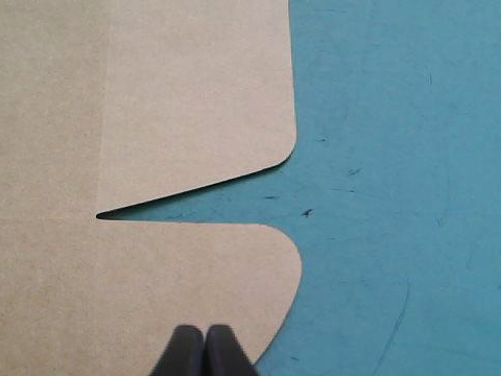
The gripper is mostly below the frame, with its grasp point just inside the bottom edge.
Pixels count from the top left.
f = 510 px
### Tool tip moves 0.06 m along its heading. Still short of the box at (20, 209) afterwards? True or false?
true

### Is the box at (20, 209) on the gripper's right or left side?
left

